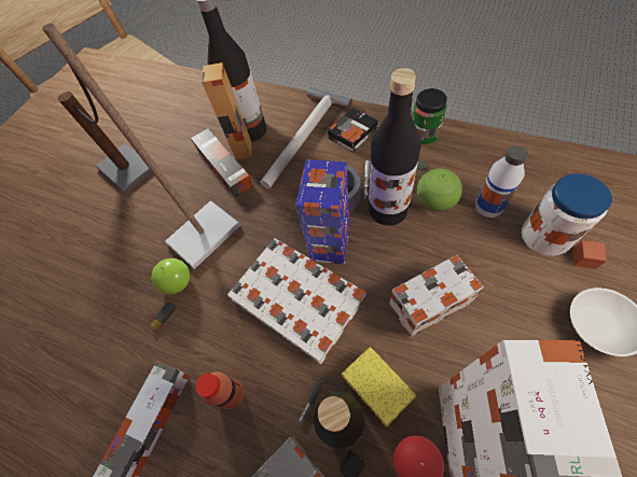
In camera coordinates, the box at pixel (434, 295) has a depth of 55.4 cm.
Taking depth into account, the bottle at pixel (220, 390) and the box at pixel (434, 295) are 33.9 cm apart.
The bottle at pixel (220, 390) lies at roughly 50.4 cm from the camera.
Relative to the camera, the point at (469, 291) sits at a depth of 55.2 cm.
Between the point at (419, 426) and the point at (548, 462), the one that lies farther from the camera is the point at (419, 426).
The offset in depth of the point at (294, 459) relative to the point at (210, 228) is -22.9 cm.
